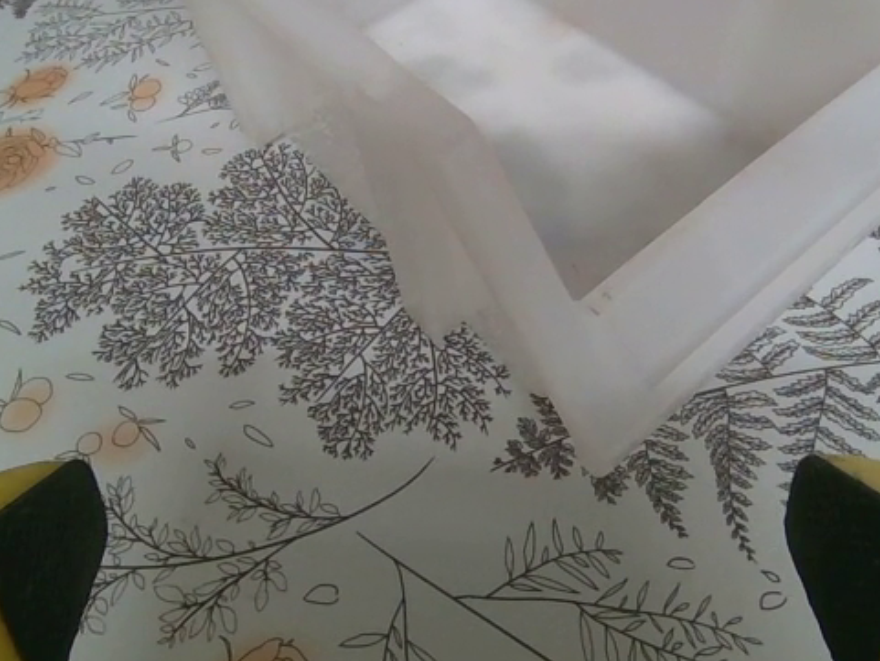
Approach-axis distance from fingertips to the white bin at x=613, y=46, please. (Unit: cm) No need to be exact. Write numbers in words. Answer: Seventeen centimetres.
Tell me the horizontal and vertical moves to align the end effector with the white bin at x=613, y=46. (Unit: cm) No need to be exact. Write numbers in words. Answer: Six centimetres to the right and two centimetres up.
